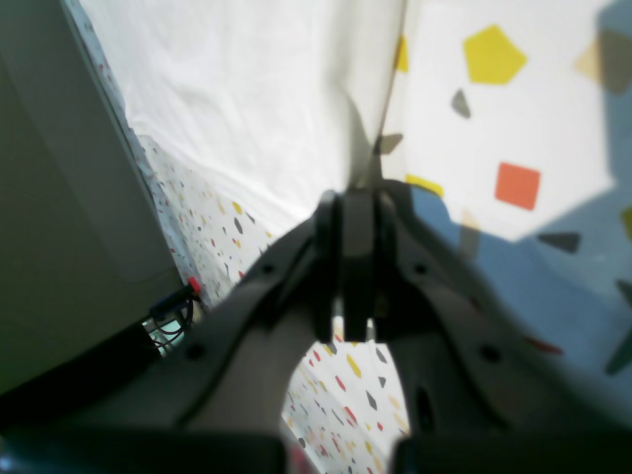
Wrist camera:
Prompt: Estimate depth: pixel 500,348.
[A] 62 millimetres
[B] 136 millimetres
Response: A

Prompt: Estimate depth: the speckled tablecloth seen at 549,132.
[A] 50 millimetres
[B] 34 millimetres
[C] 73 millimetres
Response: C

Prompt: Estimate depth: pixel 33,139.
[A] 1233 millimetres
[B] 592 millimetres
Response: B

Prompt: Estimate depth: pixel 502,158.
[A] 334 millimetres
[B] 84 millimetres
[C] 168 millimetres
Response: B

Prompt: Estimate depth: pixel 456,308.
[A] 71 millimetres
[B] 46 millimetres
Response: A

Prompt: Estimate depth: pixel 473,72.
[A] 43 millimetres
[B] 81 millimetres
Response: B

